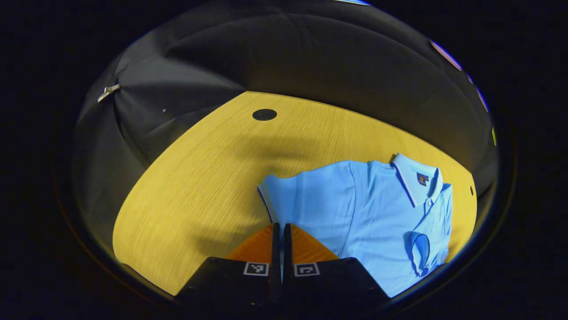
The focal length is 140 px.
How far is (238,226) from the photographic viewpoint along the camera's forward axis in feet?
0.473

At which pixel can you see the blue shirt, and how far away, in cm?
[373, 213], 15.2 cm

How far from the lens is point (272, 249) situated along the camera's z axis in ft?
0.290

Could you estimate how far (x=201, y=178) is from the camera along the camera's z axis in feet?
0.596

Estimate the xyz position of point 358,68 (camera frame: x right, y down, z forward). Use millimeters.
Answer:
(151, -215, 194)

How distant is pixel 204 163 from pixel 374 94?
0.375 m

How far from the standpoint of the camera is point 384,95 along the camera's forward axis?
0.224 m

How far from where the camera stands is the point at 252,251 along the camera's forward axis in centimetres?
8.3

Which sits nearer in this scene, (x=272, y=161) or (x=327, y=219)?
(x=327, y=219)

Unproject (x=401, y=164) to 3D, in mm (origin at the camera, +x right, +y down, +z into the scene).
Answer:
(222, 4, 198)

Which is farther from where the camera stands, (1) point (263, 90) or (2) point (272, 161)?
(1) point (263, 90)

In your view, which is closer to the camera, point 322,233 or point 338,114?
point 322,233

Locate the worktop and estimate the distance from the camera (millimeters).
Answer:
(199, 177), 182 millimeters

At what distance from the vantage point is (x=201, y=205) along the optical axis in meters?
0.155

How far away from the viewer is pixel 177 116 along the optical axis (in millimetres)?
354

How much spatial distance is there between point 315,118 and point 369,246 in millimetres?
276

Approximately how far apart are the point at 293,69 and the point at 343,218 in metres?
0.335

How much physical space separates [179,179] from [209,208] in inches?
3.23

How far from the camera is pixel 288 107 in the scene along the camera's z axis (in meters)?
0.305
